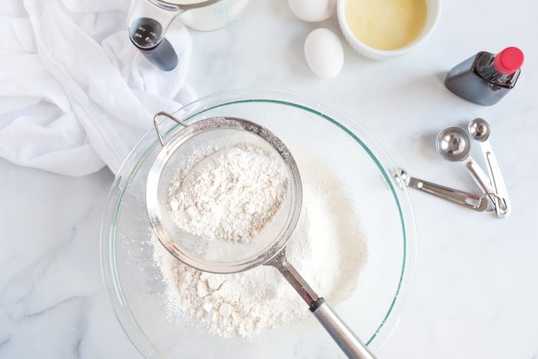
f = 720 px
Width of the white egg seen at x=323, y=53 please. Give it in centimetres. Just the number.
4.1
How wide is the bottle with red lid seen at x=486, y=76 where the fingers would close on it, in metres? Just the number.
0.054
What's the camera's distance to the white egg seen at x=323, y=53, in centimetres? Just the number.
76.8
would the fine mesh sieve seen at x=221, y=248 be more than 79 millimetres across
yes
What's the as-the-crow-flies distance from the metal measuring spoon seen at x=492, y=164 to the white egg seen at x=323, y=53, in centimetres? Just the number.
22.2
